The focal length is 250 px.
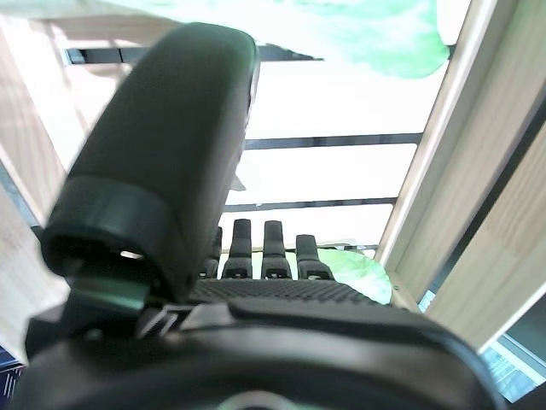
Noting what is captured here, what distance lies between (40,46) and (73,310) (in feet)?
0.678

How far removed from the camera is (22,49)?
0.162m

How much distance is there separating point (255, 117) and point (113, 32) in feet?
0.390

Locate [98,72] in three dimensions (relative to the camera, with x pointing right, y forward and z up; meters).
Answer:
(-0.116, 0.197, 0.102)

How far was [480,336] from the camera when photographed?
0.759 feet

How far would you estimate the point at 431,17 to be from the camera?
0.177m

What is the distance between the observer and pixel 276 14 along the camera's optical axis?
0.584 ft

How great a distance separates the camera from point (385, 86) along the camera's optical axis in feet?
0.711

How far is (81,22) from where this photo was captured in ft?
0.584

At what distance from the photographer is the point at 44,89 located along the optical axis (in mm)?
180

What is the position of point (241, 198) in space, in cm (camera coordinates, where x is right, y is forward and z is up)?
(-1.0, 27.4, 0.8)

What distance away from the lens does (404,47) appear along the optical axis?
17.9 cm

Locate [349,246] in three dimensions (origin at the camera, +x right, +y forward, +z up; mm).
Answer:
(122, 321, -50)

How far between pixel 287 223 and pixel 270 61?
0.166 meters

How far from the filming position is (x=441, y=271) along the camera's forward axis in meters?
0.264
